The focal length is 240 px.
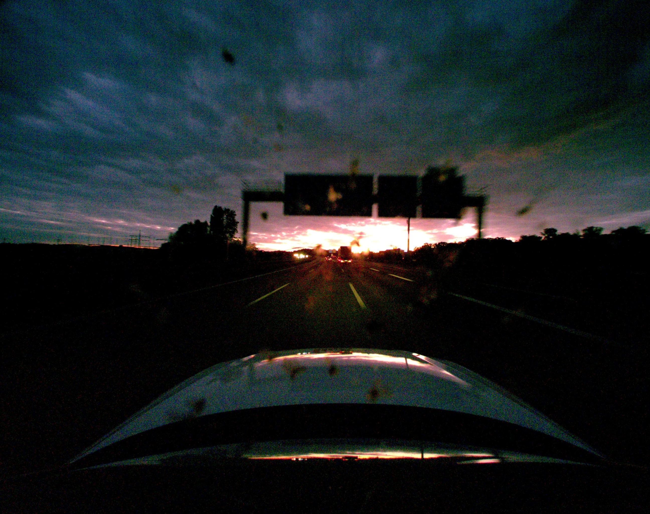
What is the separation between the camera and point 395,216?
24.2 m

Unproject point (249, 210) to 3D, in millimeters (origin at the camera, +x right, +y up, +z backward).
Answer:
(-8632, 4719, -26084)

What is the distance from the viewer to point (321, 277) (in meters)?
18.7

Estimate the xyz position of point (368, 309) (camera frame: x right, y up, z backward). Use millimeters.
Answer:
(1108, -1541, -7012)

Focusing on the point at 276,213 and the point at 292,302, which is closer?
the point at 292,302

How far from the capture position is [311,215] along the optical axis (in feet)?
80.8

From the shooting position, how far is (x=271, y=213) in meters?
24.6

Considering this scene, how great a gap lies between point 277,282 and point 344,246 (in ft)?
131

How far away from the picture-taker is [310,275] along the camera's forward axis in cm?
2123

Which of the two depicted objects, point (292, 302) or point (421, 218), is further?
point (421, 218)

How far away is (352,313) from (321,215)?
18896mm

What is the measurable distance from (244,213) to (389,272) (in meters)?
15.9

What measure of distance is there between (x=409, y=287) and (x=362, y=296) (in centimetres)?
381

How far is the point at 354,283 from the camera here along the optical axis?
14019 mm

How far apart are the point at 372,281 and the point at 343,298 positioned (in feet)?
19.5

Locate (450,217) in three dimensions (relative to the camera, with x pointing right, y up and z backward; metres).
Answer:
(11.89, 3.68, -23.86)

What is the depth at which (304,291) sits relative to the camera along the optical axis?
36.3 ft

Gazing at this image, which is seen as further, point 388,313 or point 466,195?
point 466,195

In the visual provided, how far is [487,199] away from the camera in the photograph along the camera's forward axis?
24046 mm

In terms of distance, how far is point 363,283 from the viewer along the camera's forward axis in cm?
1381

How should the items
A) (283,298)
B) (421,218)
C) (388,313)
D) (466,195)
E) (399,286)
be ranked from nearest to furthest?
(388,313), (283,298), (399,286), (466,195), (421,218)

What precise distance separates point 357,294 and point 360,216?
15424mm

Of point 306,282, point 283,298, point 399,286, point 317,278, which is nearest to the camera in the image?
point 283,298
